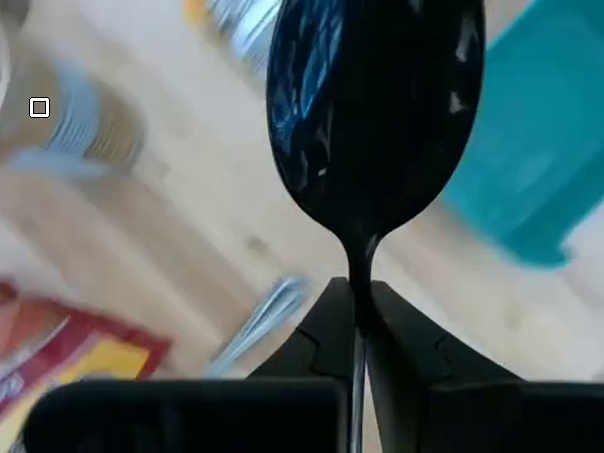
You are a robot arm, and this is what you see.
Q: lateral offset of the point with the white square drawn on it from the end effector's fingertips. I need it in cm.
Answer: left by 12.1
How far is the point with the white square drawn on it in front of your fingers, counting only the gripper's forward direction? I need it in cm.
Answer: 6.8
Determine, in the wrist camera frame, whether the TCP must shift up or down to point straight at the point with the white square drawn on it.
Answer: up
